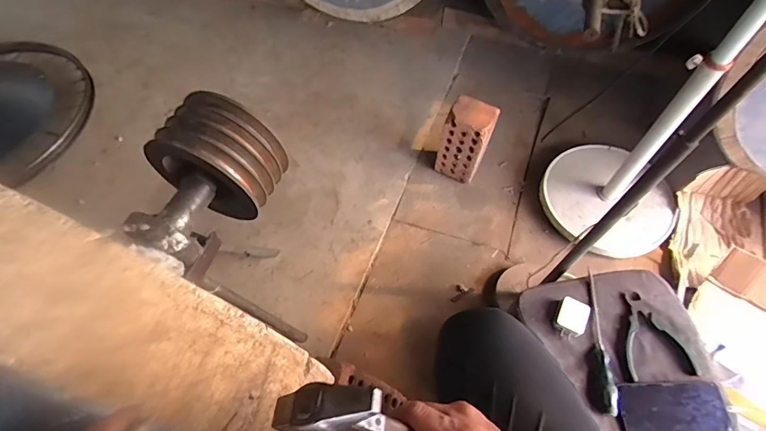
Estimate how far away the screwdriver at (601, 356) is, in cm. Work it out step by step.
Opposite edges: (588, 273), (608, 416)
Real span across the view ≈ 23.8 cm
Span in the image = √((608 - 588)² + (416 - 273)²) = 144 px
Focal length ≈ 410 px
Depth = focal length × real span / span in the image = 410 × 23.8 / 144 = 67.8 cm
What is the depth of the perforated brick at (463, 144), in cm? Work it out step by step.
Opposite edges: (479, 100), (448, 177)
Real span across the view ≈ 20.7 cm
Span in the image = √((479 - 448)² + (177 - 100)²) = 83 px
Depth = focal length × real span / span in the image = 410 × 20.7 / 83 = 102.3 cm
